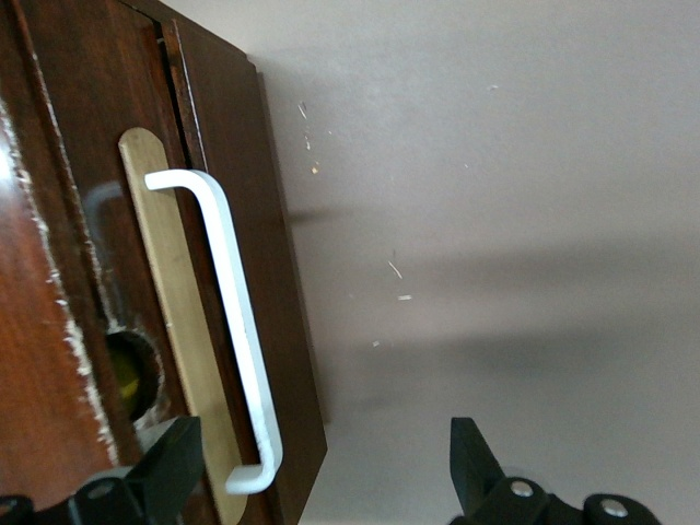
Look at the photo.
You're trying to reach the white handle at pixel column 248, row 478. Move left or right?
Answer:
left
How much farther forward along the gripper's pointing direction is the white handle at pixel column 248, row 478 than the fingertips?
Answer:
approx. 5 centimeters
